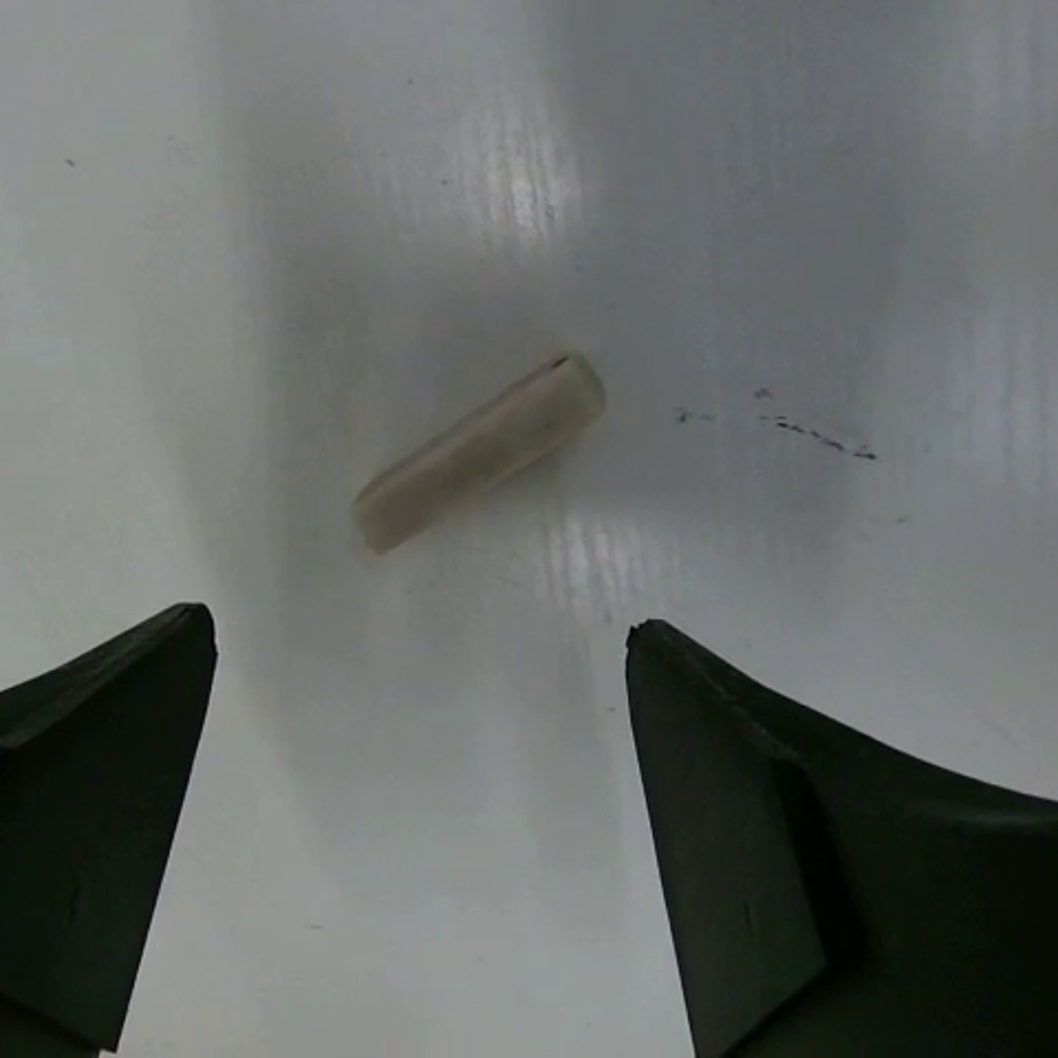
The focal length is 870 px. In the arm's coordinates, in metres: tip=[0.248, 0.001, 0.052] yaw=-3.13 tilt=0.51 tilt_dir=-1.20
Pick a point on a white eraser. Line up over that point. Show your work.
White eraser: at (543, 413)
Where the gripper would land: (465, 534)
Gap right in the image ≈ 0.017 m
Gap up in the image ≈ 0.033 m
Image right, in the arm's axes = (cos(yaw), sin(yaw)) = (cos(-3.13), sin(-3.13)) = (-1.000, -0.012)
Image up, in the arm's axes = (-sin(yaw), cos(yaw)) = (0.012, -1.000)
Move = gap right × image right + gap up × image up = 0.017 × (-1.000, -0.012) + 0.033 × (0.012, -1.000) = (-0.017, -0.033) m
Target = tip + move = (0.248, 0.001) + (-0.017, -0.033) = (0.231, -0.032) m
Distance to move = √((-0.017)² + (-0.033)²) = 0.037 m
Lined up before moving (within 0.02 m)? 0.037 ≥ 0.02, so no
